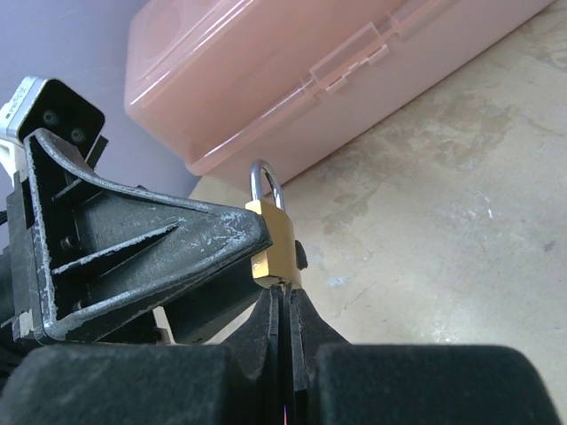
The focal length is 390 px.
Checking: how far is the surface at <134, 81> from my camera right now? Use a full sentence. -> The photo places the surface at <134, 81> at a depth of 37.8 cm.
Let me know the depth of the surface at <29, 235>. Use a full sentence. -> From the viewpoint of this photo, the surface at <29, 235> is 15.9 cm away.
From this vantage point, how far off is the surface at <134, 250>? Use a full sentence. -> The camera depth at the surface at <134, 250> is 15.1 cm.
Please report the distance between the lens and the surface at <475, 210>. Use a full sentence. -> The depth of the surface at <475, 210> is 34.2 cm.
How far apart, point to point, are the surface at <187, 34> and the surface at <29, 235>? Use a full sentence. -> The 3D distance between the surface at <187, 34> and the surface at <29, 235> comes to 25.2 cm.
Say the depth of the surface at <187, 34>. Use a full sentence. -> The surface at <187, 34> is at a depth of 34.6 cm.
Depth to the surface at <408, 178>, please. Use a full sentence. -> Along the camera's viewing axis, the surface at <408, 178> is 39.7 cm out.
